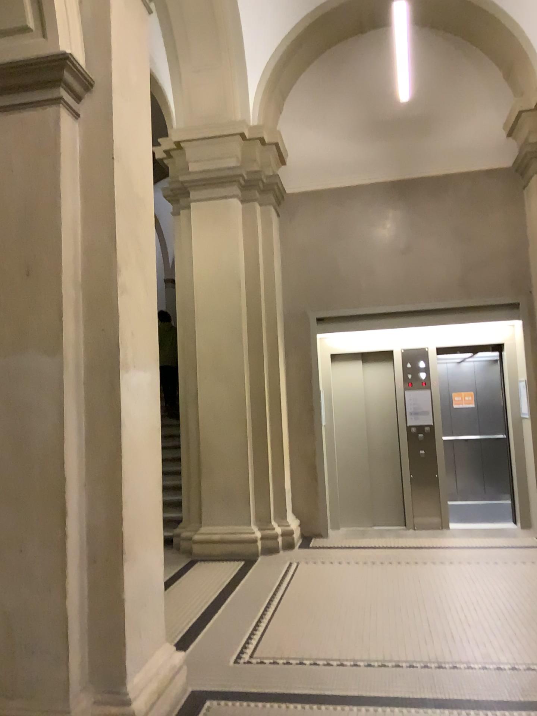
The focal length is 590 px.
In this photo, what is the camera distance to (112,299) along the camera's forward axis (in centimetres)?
290

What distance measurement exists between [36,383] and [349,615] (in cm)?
283

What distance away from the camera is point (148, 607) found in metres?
3.01

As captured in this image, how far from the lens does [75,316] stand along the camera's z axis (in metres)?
2.79

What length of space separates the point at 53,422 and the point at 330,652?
2257 millimetres

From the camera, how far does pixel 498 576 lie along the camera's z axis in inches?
184

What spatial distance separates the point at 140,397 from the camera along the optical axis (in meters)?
3.12

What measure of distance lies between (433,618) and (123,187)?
3452 mm

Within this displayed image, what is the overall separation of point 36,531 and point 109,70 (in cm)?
232

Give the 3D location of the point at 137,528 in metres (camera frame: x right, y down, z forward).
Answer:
(-0.66, 0.90, 3.01)

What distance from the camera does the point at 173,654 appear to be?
333 centimetres

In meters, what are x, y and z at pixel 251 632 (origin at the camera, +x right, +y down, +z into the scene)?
(-0.11, 1.91, 4.03)

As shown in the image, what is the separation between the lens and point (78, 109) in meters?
2.87

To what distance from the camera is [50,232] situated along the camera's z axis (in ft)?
9.25

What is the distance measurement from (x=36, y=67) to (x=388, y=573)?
4.42 m

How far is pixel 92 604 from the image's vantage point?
9.07 ft

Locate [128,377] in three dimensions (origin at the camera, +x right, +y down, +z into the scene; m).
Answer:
(-0.70, 0.14, 3.00)

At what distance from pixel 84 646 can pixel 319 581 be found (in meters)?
2.63
